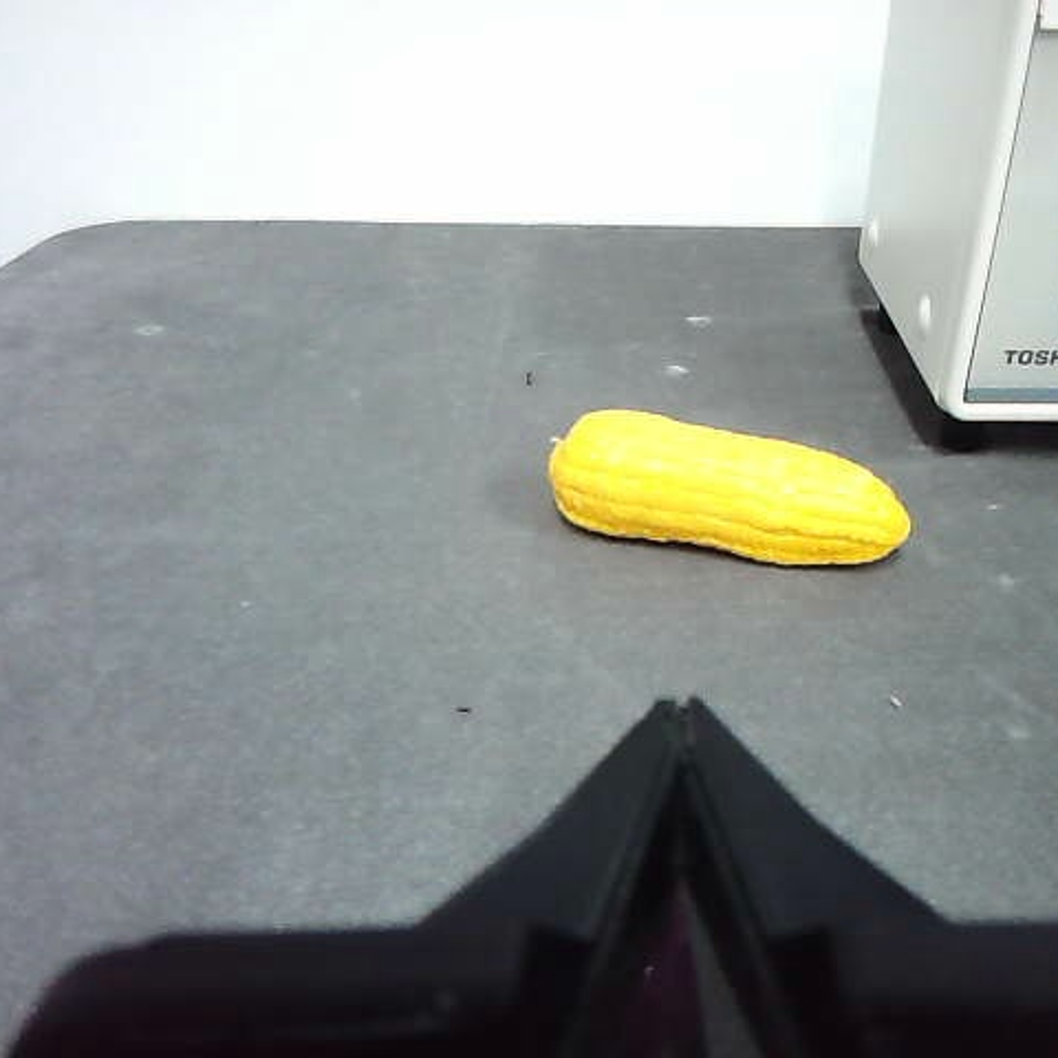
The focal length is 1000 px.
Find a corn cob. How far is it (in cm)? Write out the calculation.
Pixel: (726, 488)
Endpoints: (547, 461), (912, 522)
Span in the image = sqrt((912 - 547)^2 + (522 - 461)^2) = 370 px
Physical span ≈ 13.7 cm
Distance = focal length * physical span / span in the image = 1000 * 13.7 / 370 = 37.0 cm
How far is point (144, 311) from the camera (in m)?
0.563
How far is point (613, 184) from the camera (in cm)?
72.7
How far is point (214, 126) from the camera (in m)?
0.681
